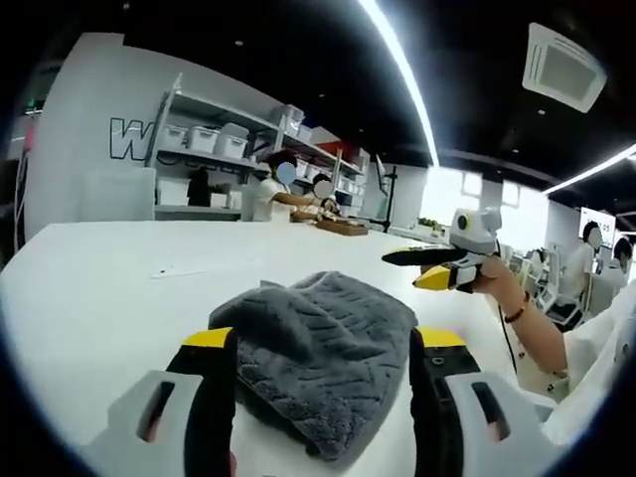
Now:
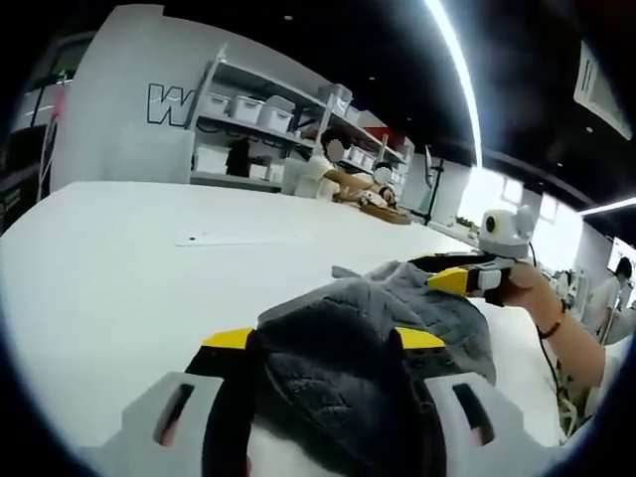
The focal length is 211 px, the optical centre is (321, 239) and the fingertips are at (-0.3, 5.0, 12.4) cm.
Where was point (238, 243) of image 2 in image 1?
[201, 271]
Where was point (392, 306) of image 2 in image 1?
[305, 309]
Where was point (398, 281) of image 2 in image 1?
[320, 288]
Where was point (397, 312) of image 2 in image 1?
[310, 314]
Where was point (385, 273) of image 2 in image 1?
[310, 282]
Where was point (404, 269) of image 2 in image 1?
[329, 277]
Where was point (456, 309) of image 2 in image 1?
[369, 304]
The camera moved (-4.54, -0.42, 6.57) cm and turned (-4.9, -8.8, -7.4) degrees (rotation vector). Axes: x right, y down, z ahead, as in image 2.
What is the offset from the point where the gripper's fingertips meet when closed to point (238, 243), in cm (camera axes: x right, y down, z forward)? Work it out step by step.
Same point in image 1: (201, 271)
Lens distortion: too large to triangulate
Estimated depth ≈ 34.4 cm
Right of the camera ≈ -14.3 cm
Down from the camera ≈ 0.9 cm
Offset = (right, down, depth) - fingertips = (-14.3, 0.9, 34.4) - (-0.3, 5.0, 12.4) = (-14.0, -4.1, 22.0) cm
Between the fingers? no
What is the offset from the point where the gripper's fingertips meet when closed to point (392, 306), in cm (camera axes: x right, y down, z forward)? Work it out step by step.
Same point in image 1: (305, 309)
Lens distortion: too large to triangulate
Estimated depth ≈ 13.3 cm
Right of the camera ≈ 4.8 cm
Down from the camera ≈ 4.6 cm
Offset = (right, down, depth) - fingertips = (4.8, 4.6, 13.3) - (-0.3, 5.0, 12.4) = (5.1, -0.4, 0.9) cm
Between the fingers? no
